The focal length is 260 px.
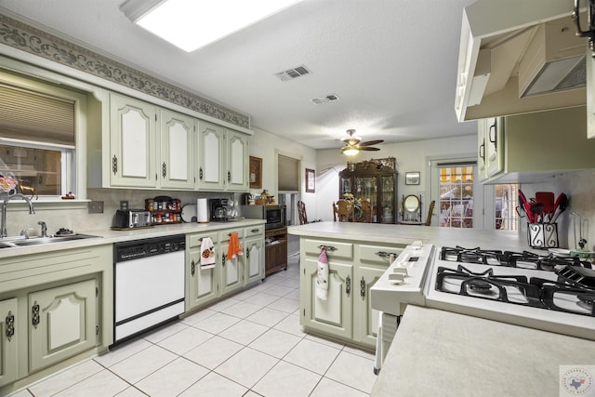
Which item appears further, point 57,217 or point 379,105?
point 379,105

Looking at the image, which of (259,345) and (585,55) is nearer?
(585,55)

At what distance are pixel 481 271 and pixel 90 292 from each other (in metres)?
2.42

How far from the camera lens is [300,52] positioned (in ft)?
6.98

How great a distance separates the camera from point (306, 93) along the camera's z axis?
9.72ft

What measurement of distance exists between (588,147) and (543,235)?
644mm

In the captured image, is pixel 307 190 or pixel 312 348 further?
pixel 307 190

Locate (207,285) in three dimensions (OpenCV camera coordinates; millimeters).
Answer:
(-962, 937, 2736)

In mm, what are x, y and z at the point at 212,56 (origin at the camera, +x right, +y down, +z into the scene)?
(-726, -1214, 2178)

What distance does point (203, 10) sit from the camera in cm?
157

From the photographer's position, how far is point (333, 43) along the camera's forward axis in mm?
2002

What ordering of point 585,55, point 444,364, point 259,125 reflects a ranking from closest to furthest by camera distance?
point 444,364, point 585,55, point 259,125

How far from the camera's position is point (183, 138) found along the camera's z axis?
2.81m

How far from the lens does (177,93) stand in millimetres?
2805

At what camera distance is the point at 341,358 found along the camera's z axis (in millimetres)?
1907

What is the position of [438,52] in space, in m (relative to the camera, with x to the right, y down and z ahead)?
(1.17, -1.22, 2.13)

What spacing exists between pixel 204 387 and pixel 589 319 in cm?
185

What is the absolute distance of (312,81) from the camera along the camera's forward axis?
266 cm

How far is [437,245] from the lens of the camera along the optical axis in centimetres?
154

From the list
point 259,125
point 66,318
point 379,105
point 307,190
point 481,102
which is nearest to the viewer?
point 481,102

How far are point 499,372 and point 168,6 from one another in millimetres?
2172

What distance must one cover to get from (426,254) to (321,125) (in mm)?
3288

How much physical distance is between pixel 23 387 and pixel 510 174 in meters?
3.11
